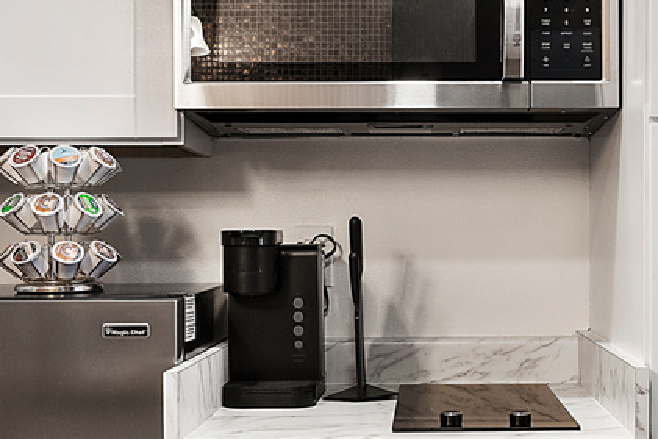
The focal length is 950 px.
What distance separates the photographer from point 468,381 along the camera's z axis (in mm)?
2064

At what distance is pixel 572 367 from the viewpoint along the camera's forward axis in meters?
2.04

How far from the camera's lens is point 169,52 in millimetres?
1848

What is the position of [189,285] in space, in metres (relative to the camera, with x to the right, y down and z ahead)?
(-0.30, 0.14, 2.08)

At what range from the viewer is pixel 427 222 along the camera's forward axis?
2.11m

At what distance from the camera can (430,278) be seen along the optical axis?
210cm

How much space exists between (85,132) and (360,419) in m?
0.75

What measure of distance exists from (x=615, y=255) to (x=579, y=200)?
37cm

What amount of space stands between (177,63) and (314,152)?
0.46 m

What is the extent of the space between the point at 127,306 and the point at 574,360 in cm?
99

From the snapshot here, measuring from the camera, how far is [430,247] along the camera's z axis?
6.89 ft

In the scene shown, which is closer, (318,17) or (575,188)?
(318,17)

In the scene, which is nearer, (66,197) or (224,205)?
(66,197)

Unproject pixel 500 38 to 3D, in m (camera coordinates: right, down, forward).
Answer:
(0.31, -0.33, 1.71)

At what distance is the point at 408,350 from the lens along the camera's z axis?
2083 millimetres

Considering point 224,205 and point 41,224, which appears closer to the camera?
point 41,224

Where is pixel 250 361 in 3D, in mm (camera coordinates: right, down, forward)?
(-149, 278, 1850)

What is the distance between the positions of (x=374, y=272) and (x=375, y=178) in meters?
0.21

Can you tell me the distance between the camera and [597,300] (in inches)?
76.5

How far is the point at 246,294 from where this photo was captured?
182cm

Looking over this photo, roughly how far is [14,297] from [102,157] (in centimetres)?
30
